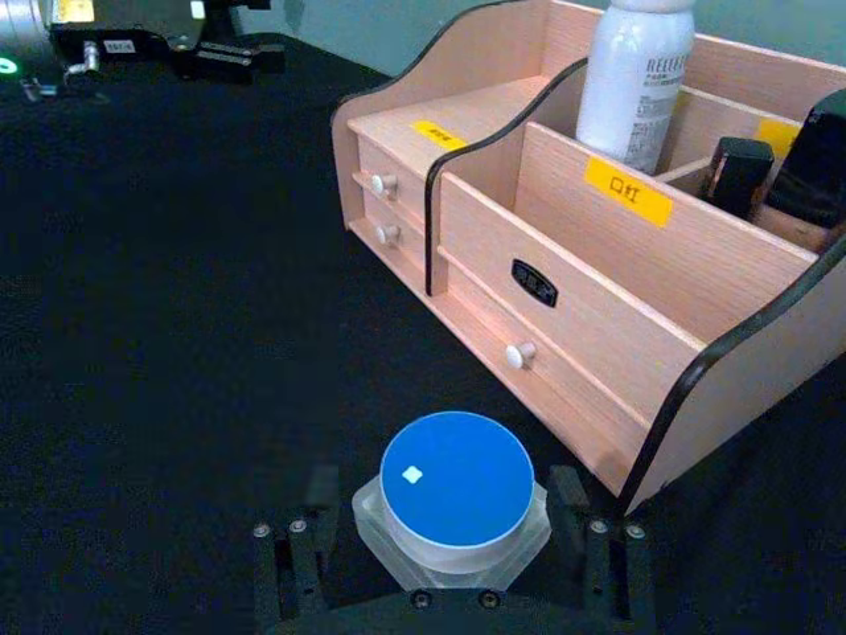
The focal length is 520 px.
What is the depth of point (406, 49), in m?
0.640
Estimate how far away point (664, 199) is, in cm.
22.8
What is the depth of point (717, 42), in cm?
29.2
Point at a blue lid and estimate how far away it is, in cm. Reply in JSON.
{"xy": [458, 483], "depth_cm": 17.2}
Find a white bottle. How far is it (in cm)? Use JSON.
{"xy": [640, 80], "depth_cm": 23.4}
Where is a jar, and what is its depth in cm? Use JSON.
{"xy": [447, 536], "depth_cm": 15.9}
